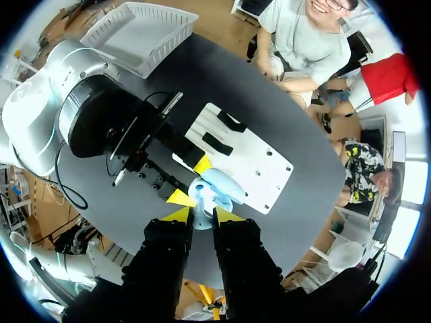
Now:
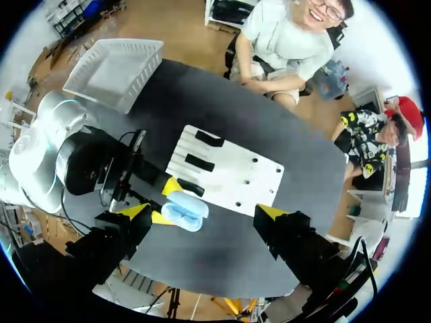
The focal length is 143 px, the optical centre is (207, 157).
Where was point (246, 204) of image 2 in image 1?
[252, 195]
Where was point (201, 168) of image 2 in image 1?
[216, 150]
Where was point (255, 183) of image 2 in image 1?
[265, 176]
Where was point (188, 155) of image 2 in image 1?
[207, 133]
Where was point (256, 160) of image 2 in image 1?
[271, 154]
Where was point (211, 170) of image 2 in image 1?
[227, 154]
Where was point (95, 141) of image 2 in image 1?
[123, 88]
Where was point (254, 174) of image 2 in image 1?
[266, 167]
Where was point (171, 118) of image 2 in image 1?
[192, 93]
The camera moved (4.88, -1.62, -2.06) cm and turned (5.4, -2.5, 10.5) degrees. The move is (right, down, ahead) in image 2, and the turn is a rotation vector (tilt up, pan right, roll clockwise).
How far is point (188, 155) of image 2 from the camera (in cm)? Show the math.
Same point in image 1: (207, 133)
Lens distortion: small
Corrected for the turn = (207, 133) rotated by (-5.4, 2.5, -10.5) degrees = (210, 146)
Shift in x = 210 - 188 = 22 px
Pixels from centre = 210 - 207 = 3 px
Depth = (focal length × move right - pixels from centre × move ahead) / shift = (143 × 4.88 - 3 × (-2.06)) / 22 = (697.84 - (-6.18)) / 22 = 704.02 / 22 = 32.0 cm
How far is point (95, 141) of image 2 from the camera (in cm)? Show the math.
Same point in image 1: (123, 88)
Lens distortion: too large to triangulate
Depth by eye ≈ 11.6 cm
